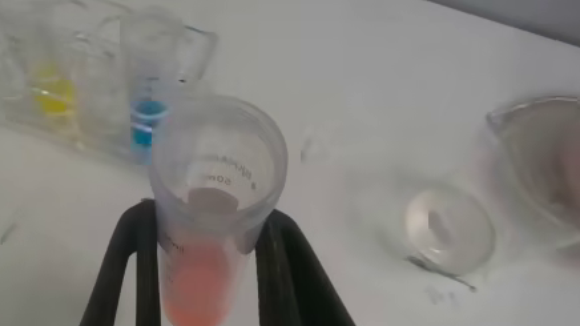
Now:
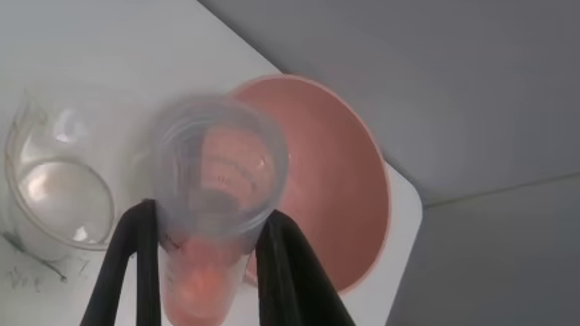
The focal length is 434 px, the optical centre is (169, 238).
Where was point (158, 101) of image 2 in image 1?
[488, 116]
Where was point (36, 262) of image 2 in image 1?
[443, 280]
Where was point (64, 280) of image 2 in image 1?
[472, 291]
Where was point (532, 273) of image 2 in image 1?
out of view
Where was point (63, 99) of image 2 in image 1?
[409, 136]
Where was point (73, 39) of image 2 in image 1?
[398, 86]
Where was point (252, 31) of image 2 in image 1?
[555, 25]
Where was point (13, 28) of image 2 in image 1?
[351, 92]
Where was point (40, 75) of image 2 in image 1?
[385, 122]
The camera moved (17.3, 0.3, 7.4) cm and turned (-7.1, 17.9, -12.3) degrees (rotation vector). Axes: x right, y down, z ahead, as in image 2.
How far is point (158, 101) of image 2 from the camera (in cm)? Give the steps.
Same point in image 1: (488, 116)
Lens distortion: small
Corrected for the turn = (488, 116) rotated by (7.1, -17.9, 12.3) degrees = (341, 130)
Disparity in x = 341 − 158 = 183 px
Pixels from centre = 341 − 169 = 172 px
Depth = (focal length × move right − pixels from centre × move ahead) / disparity = (434 × 17.3 − 172 × 7.4) / 183 = (7508.2 − 1272.8) / 183 = 6235.4 / 183 = 34.1 cm
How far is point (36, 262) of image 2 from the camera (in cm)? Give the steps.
Same point in image 1: (443, 280)
Lens distortion: small
Corrected for the turn = (443, 280) rotated by (7.1, -17.9, 12.3) degrees = (272, 261)
Disparity in x = 272 − 36 = 236 px
Pixels from centre = 272 − 169 = 103 px
Depth = (focal length × move right − pixels from centre × move ahead) / disparity = (434 × 17.3 − 103 × 7.4) / 236 = (7508.2 − 762.2) / 236 = 6746 / 236 = 28.6 cm
